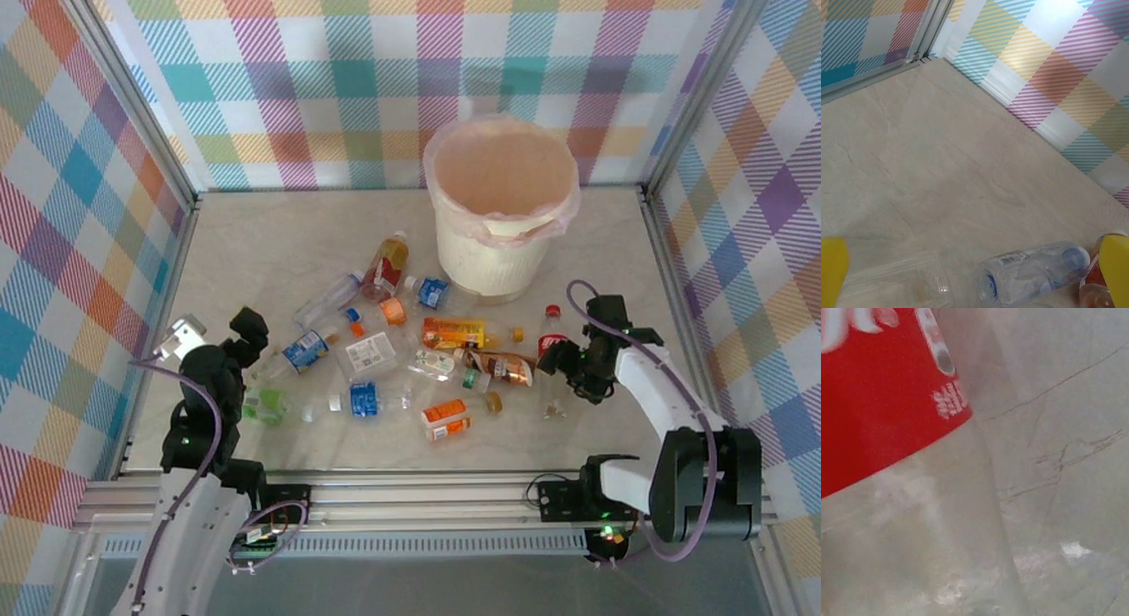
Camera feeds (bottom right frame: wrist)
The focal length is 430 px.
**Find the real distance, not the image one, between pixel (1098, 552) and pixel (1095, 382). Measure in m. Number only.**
0.045

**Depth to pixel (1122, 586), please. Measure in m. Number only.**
0.119

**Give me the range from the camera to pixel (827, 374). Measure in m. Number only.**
0.067

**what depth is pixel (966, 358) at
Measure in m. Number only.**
0.109

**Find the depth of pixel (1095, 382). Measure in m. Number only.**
0.105

